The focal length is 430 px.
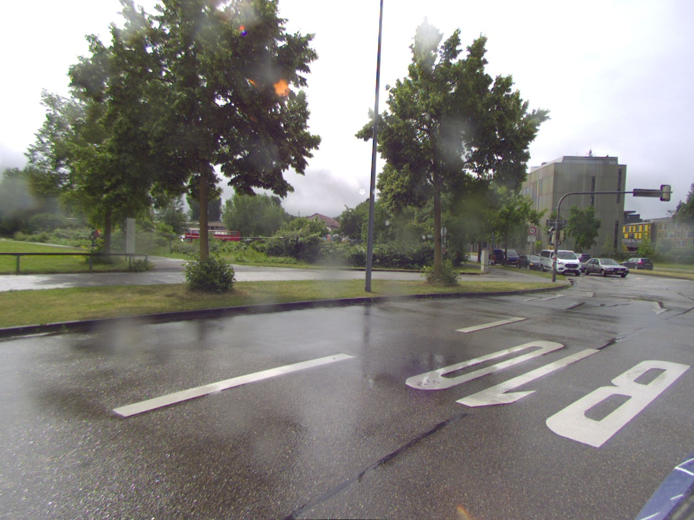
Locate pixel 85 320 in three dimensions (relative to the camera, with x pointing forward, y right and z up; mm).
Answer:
(7404, -4519, -1014)

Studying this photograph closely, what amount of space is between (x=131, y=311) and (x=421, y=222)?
2833 centimetres

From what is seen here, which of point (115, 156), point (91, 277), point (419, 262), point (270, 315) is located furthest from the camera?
point (419, 262)

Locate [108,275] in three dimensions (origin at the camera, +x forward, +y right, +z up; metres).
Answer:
(14.59, -8.13, -0.52)

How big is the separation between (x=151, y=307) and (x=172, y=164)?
4.82 m

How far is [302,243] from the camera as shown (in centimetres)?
3002

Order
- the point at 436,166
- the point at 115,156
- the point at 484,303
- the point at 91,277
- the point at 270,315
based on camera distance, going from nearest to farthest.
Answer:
the point at 270,315
the point at 115,156
the point at 484,303
the point at 91,277
the point at 436,166

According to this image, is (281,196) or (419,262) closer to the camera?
(281,196)

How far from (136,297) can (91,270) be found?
6.62 meters

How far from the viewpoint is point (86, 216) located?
1440 inches

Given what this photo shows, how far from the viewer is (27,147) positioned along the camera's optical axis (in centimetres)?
1700

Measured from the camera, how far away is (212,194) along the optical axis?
13.4m

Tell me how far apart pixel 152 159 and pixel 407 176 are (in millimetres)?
8313

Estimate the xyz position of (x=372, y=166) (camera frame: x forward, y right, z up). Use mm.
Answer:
(13981, 828, 2937)

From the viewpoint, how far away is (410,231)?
34.0m

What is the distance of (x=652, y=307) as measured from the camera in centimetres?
1315

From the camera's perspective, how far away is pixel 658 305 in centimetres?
1392

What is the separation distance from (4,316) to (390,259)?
24681 millimetres

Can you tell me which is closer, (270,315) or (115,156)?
(270,315)

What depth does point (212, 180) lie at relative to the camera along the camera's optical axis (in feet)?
43.9

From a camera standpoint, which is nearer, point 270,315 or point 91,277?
point 270,315

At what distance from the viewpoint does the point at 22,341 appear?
615cm

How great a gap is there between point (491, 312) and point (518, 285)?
9912 mm
